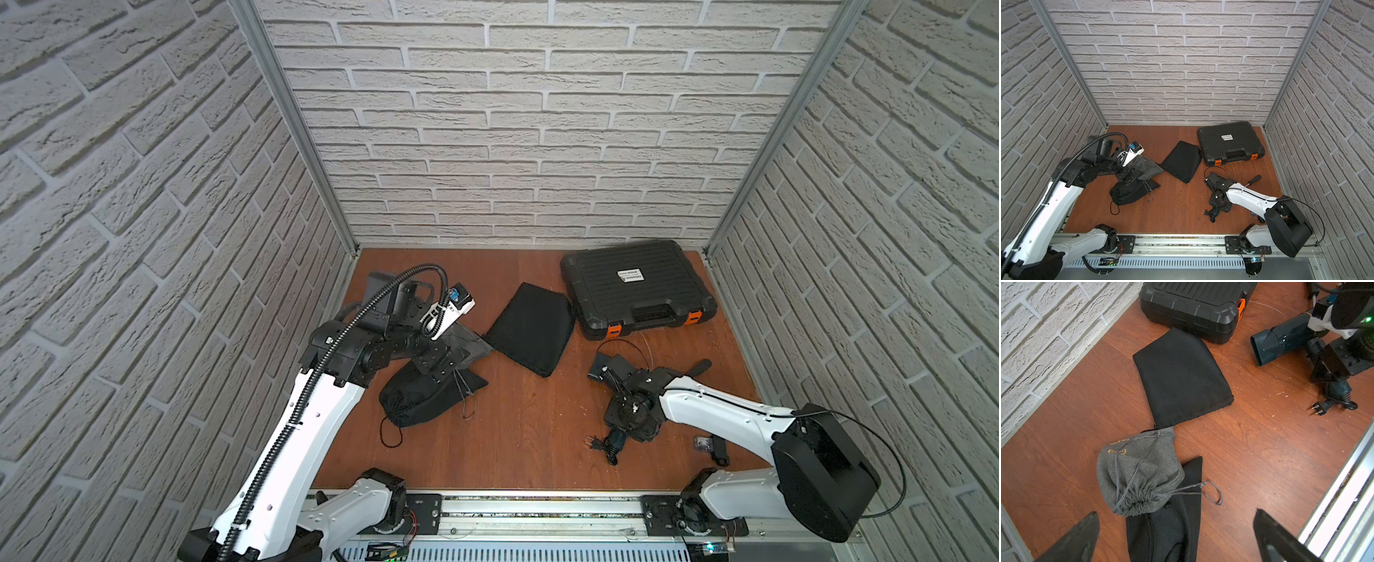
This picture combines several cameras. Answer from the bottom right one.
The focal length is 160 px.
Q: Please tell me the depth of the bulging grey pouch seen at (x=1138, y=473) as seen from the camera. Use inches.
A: 9.0 in
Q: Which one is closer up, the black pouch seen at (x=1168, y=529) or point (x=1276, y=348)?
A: the black pouch seen at (x=1168, y=529)
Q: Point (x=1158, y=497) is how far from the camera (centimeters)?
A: 22.3 cm
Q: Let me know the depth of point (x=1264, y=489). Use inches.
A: 13.5 in
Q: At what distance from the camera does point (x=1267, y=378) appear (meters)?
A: 0.411 m
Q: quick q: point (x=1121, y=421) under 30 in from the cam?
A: yes
